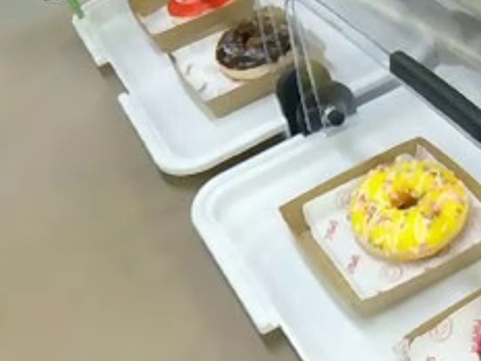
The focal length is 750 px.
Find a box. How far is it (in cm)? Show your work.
Pixel: (403, 276)
Opposite edges: (317, 266), (475, 181)
Size in the image = √((475 − 317)² + (266 − 181)²) = 179 px
True size ≈ 14.5 cm
Depth = focal length × true size ÷ size in the image = 750 × 14.5 ÷ 179 = 60.8 cm
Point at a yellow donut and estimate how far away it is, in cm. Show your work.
Pixel: (407, 208)
Opposite edges: (351, 209), (469, 209)
Size in the image = 469 − 351 = 118 px
True size ≈ 9.4 cm
Depth = focal length × true size ÷ size in the image = 750 × 9.4 ÷ 118 = 59.7 cm
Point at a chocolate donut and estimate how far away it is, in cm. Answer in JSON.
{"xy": [251, 46], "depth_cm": 78.9}
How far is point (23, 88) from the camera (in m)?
0.928
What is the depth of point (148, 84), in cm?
83.0
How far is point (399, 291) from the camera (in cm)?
54.3
